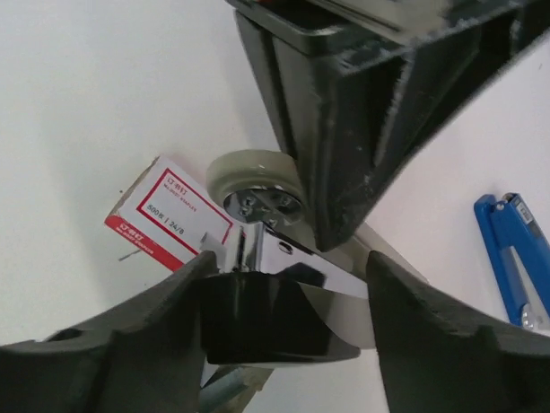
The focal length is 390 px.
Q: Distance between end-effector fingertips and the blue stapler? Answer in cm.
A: About 27.9 cm
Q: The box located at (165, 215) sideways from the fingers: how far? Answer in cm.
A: Left: 5.6 cm
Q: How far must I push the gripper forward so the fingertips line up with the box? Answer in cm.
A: About 2.6 cm
